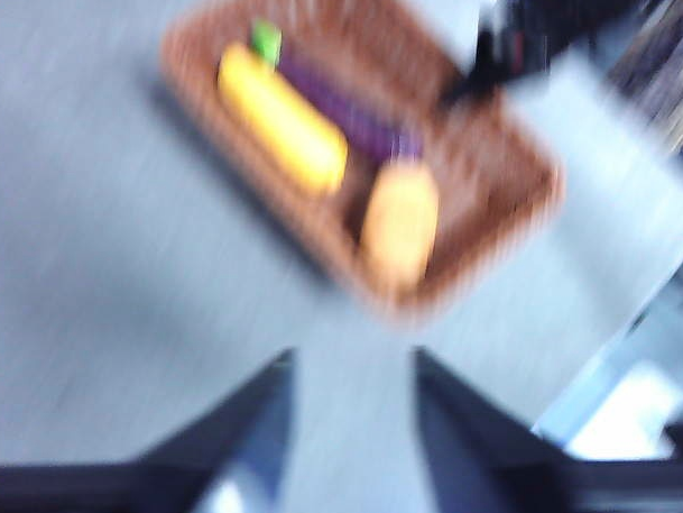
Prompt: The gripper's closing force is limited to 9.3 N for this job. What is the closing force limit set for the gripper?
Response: The gripper's closing force is limited to 9.3 N.

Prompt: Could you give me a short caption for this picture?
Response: A blurry view past a robot's gripper shows colourful toy-like produce in a brown container.

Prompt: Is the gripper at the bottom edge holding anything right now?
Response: No, it looks empty

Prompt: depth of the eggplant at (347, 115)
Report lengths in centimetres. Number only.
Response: 51.7

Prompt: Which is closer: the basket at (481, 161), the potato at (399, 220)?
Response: potato

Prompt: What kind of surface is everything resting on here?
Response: A plain grey surface

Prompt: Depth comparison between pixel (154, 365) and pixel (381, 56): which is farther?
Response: pixel (381, 56)

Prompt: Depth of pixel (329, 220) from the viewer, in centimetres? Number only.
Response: 49.4

